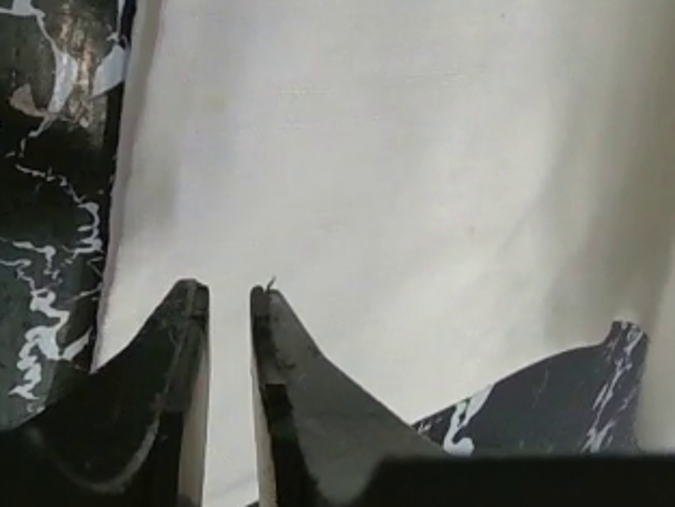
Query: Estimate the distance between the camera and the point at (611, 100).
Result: 264 millimeters
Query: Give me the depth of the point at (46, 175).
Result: 141 millimeters
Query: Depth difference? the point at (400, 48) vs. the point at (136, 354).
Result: 79 millimeters
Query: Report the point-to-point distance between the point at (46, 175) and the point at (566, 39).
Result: 148 millimeters
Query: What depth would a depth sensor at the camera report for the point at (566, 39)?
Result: 228 millimeters
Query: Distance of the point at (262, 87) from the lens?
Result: 163 millimeters
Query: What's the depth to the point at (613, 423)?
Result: 492 millimeters
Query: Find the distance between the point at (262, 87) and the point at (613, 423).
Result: 390 millimeters
